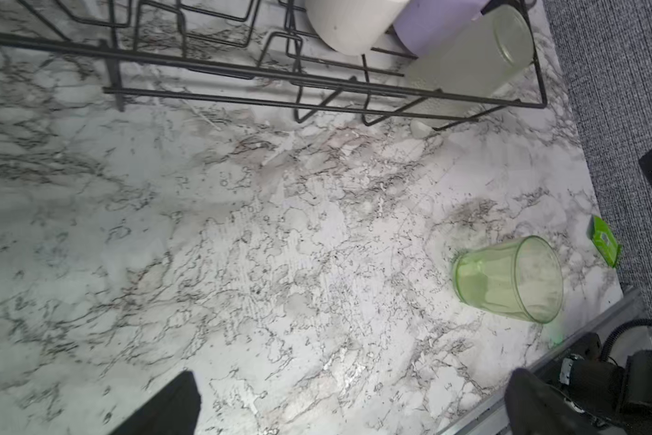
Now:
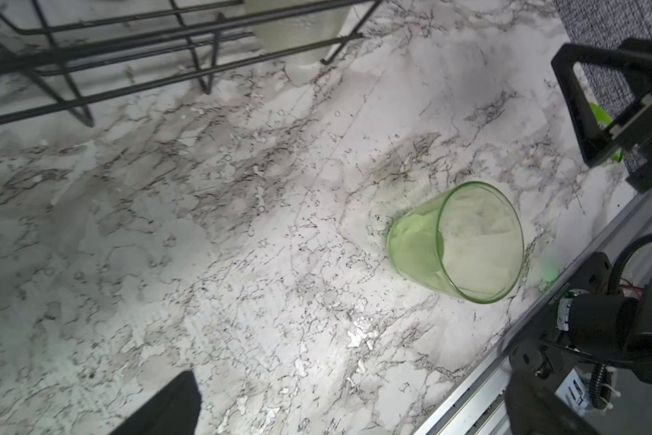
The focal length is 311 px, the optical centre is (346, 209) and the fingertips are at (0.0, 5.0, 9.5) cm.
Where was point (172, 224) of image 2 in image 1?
[326, 204]
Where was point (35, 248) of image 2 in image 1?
[246, 190]
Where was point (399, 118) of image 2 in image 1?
[473, 183]
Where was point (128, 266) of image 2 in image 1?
[295, 223]
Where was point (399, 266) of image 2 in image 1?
[460, 289]
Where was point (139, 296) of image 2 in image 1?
[297, 246]
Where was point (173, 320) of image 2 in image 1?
[313, 272]
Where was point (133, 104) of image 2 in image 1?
[320, 116]
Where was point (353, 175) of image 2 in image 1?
[439, 212]
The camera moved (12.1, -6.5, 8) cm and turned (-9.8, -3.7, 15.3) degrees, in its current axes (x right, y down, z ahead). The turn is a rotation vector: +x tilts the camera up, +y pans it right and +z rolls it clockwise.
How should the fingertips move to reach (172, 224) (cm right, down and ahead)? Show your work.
Same point in image 1: (326, 204)
Lens distortion: small
Without the rotation = (326, 204) rotated by (9.8, 3.7, -15.3) degrees = (338, 154)
Parallax in x = 338 − 172 = 166 px
Pixels from centre = 338 − 346 = -8 px
Depth = (focal length × move right − pixels from centre × move ahead) ÷ parallax = (311 × 12.1 − (-8) × 8) ÷ 166 = (3763.1 − (-64)) ÷ 166 = 3827.1 ÷ 166 = 23.1 cm
Right of the camera = (x − centre x) × depth ÷ focal length = (172 − 346) × 23.1 ÷ 311 = -12.9 cm
Down from the camera = (y − centre y) × depth ÷ focal length = (224 − 209) × 23.1 ÷ 311 = 1.1 cm
Offset = (right, down, depth) − fingertips = (-12.9, 1.1, 23.1) − (0.0, 5.0, 9.5) = (-12.9, -3.9, 13.6) cm
Is that point where the fingertips would close? no
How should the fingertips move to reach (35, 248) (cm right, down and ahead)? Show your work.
Same point in image 1: (246, 190)
Lens distortion: small
Without the rotation = (246, 190) rotated by (9.8, 3.7, -15.3) degrees = (257, 162)
Parallax in x = 257 − 35 = 222 px
Pixels from centre = 257 − 346 = -89 px
Depth = (focal length × move right − pixels from centre × move ahead) ÷ parallax = (311 × 12.1 − (-89) × 8) ÷ 222 = (3763.1 − (-712)) ÷ 222 = 4475.1 ÷ 222 = 20.2 cm
Right of the camera ≈ -20.3 cm
Down from the camera ≈ 2.3 cm
Offset = (right, down, depth) − fingertips = (-20.3, 2.3, 20.2) − (0.0, 5.0, 9.5) = (-20.3, -2.7, 10.7) cm
Is that point where the fingertips would close? no
